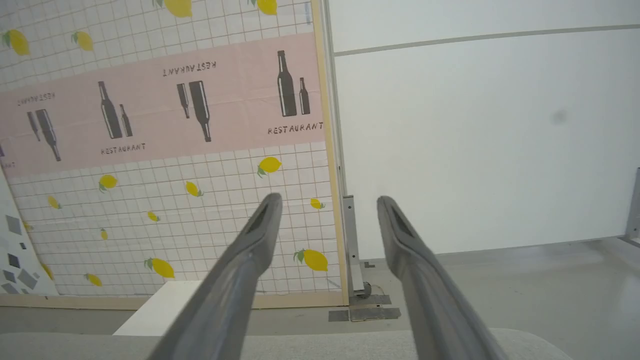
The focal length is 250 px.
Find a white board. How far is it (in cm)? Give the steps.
Location: (490, 124)
Opposite edges: (486, 40), (505, 247)
Apparent size = √((505 - 486)² + (247 - 40)²) = 208 px
True size ≈ 80.8 cm
Depth = focal length · true size / apparent size = 250 · 80.8 / 208 = 97.1 cm
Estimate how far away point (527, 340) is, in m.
0.35
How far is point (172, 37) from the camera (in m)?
0.73
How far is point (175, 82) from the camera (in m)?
0.76
